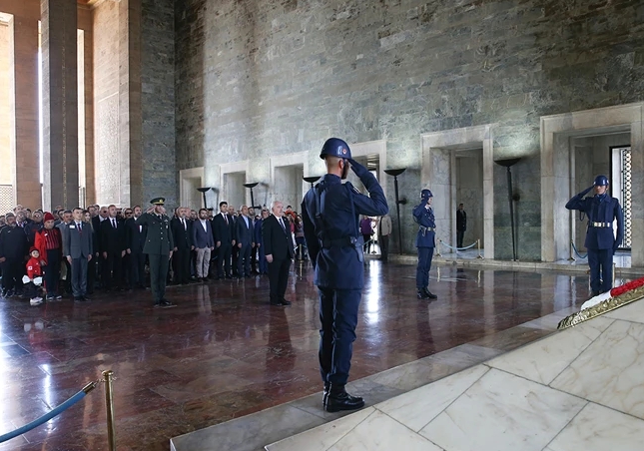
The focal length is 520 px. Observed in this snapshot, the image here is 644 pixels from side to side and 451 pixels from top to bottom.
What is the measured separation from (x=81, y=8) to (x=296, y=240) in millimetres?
19606

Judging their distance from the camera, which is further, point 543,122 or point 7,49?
point 7,49

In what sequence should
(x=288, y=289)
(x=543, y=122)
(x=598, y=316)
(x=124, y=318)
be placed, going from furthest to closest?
(x=543, y=122) → (x=288, y=289) → (x=124, y=318) → (x=598, y=316)

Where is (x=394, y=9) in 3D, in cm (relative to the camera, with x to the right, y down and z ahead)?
(215, -636, 1551)

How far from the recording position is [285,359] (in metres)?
5.13

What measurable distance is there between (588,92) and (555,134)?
1.17 meters

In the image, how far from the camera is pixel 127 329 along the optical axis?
6.65 m

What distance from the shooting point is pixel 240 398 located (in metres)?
4.08

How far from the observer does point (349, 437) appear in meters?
2.65

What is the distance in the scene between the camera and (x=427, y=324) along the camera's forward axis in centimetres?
656

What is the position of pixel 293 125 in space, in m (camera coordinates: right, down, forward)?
(-1.02, -3.55, 18.61)

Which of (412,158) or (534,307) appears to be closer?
(534,307)

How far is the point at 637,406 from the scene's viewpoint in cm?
236

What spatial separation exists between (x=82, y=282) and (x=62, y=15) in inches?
533

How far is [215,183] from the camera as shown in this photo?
22.1 m

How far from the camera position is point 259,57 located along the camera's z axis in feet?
65.6

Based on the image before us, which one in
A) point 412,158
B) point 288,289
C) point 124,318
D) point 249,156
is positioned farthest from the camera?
point 249,156

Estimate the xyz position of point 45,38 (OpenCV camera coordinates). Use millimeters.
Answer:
(-9570, -6474, 18298)

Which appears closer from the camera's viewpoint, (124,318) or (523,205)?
(124,318)

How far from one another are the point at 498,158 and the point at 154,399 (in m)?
11.5

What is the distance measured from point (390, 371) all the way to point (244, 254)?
327 inches

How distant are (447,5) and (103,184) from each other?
19168mm

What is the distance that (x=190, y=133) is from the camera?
2333 cm
